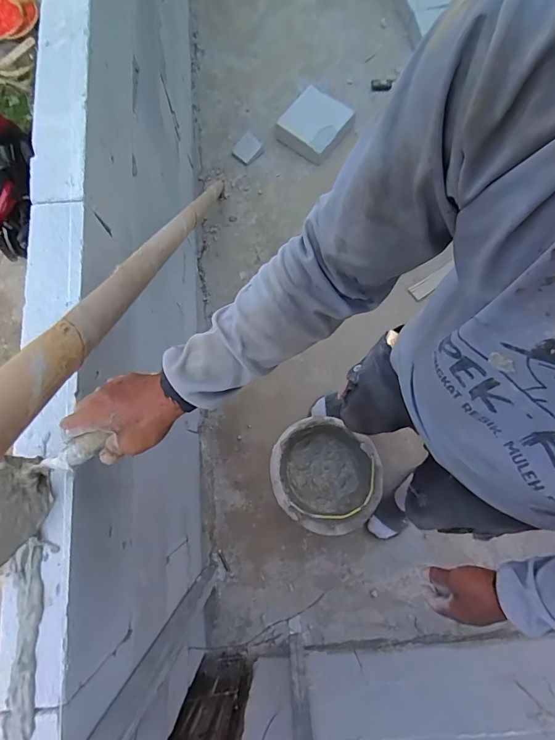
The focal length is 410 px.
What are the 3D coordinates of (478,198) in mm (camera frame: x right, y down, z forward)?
(110, -93, 224)

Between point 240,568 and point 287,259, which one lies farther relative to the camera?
point 240,568

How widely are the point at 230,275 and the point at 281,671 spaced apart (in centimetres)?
119.1

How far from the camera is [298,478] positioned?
3.894 ft

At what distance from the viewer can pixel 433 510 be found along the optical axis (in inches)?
31.29

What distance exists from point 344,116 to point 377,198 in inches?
57.49

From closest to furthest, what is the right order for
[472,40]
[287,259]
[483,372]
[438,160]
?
[472,40], [438,160], [483,372], [287,259]

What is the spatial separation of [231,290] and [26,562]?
1.10 meters

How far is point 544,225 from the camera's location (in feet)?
0.67

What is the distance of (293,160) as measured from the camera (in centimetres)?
152.7

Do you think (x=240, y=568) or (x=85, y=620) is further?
(x=240, y=568)

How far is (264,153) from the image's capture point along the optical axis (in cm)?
152.9

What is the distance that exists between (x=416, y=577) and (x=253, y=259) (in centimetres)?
114.9

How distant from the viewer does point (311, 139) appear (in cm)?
149.0

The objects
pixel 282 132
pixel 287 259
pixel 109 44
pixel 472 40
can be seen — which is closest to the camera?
pixel 472 40

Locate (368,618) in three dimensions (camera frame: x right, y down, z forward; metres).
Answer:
(0.270, 0.737, 1.218)

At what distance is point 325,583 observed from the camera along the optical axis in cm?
121.9

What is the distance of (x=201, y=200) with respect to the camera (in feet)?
3.40

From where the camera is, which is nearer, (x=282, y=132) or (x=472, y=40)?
(x=472, y=40)

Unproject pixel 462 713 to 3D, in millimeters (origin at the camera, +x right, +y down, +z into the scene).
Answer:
(374, 695, 831)

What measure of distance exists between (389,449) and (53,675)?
1.02 metres

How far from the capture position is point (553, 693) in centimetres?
89.6

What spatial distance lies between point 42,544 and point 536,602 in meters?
0.53
